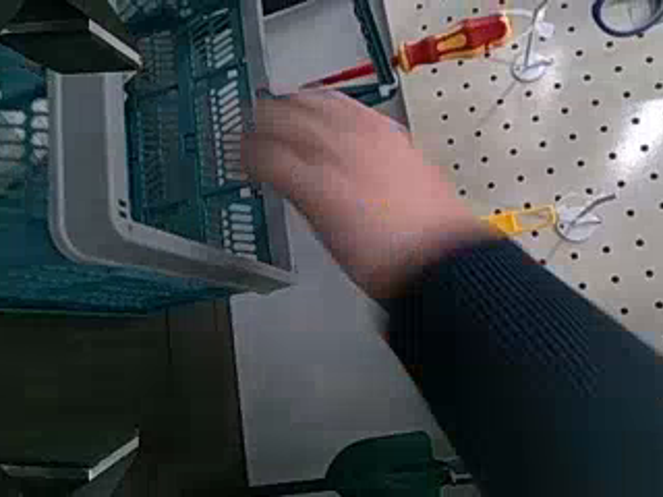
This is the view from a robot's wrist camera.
Q1. What's the depth to the point at (326, 319)?
A1. 51 cm

Q2. The point at (332, 448) is how far from the camera?
A2. 48 cm

Q3. Kindly provide the distance between the point at (170, 342) and the point at (529, 168).
A3. 39 cm

